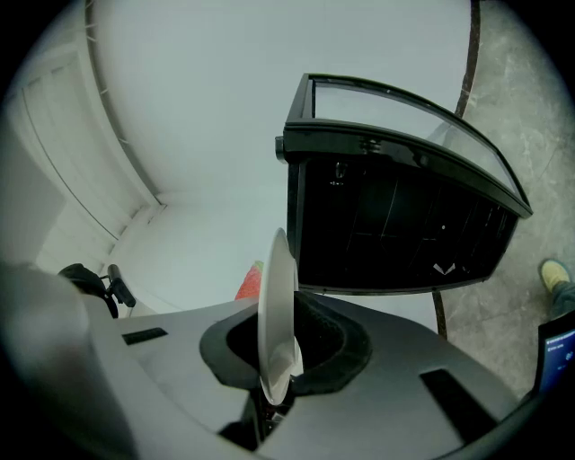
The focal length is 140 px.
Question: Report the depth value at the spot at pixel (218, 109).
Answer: 0.620 m

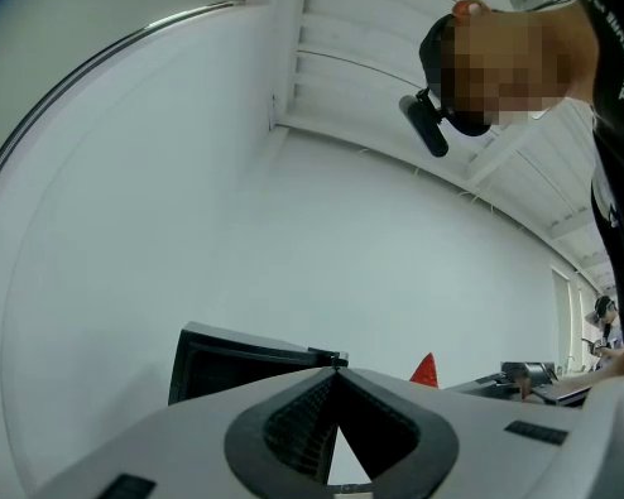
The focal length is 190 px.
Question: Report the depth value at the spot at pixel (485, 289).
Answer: 1.244 m

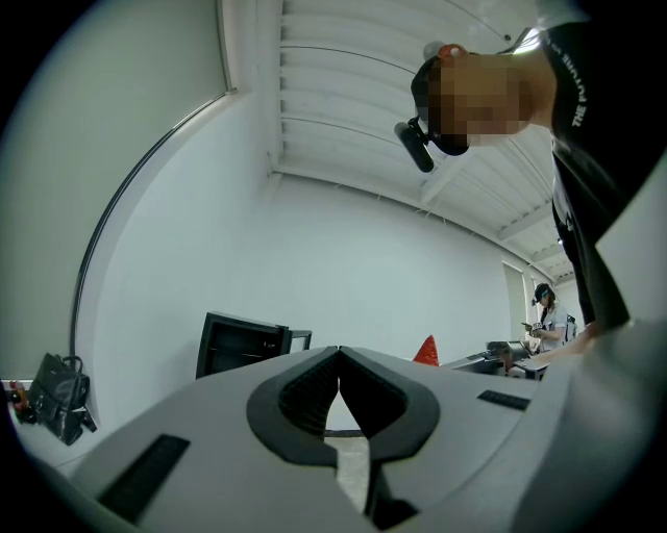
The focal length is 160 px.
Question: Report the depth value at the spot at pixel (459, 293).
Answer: 1.658 m

